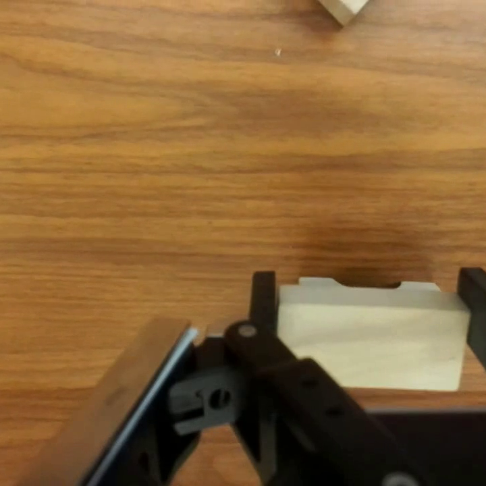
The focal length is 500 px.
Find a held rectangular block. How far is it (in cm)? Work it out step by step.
Pixel: (389, 345)
Edge pixels: (370, 387), (374, 287)
Apparent size = √((374 - 370)² + (387 - 287)²) = 100 px
True size ≈ 3.4 cm
Depth = focal length × true size / apparent size = 500 × 3.4 / 100 = 17.0 cm
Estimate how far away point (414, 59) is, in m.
0.204
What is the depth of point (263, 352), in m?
0.111
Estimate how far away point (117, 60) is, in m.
0.204
